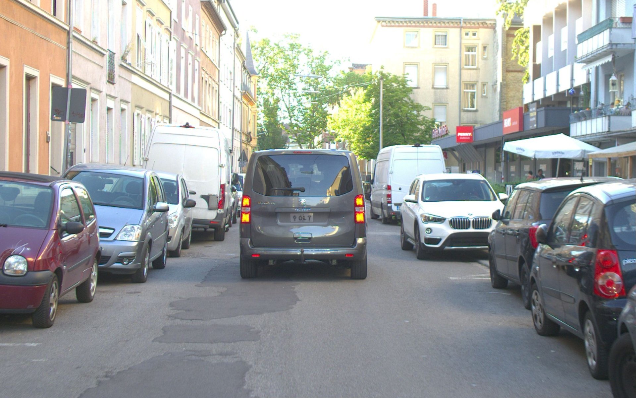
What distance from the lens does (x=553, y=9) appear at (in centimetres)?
7622

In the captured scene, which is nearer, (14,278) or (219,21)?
(14,278)

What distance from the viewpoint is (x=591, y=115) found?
133 ft

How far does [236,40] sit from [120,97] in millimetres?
45090

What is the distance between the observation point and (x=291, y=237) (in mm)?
15615

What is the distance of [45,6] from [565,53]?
54.5m

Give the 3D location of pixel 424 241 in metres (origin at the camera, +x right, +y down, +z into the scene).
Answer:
(2.09, 0.89, 21.77)

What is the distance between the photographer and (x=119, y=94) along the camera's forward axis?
114 feet

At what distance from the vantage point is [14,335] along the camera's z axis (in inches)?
425

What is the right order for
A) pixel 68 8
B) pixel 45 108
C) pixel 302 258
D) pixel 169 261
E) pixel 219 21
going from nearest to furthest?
pixel 302 258
pixel 169 261
pixel 45 108
pixel 68 8
pixel 219 21

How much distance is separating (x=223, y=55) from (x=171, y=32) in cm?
2437

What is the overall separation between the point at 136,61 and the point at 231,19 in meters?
32.2

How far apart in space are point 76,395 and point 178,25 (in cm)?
4177

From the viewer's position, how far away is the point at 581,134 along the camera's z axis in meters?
42.2

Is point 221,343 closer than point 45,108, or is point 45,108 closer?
point 221,343

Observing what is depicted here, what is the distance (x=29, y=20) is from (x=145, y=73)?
15.5 m

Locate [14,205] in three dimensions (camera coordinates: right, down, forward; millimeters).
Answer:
(-3059, 107, 11534)

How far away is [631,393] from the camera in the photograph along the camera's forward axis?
7116 mm

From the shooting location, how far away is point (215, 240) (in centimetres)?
2697

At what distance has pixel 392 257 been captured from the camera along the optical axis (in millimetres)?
21844

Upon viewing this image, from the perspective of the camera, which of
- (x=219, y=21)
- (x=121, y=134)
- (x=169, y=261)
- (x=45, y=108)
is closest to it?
(x=169, y=261)

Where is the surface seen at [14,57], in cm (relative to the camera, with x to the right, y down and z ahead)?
(-612, -277, 2304)

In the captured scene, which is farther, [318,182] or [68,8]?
[68,8]
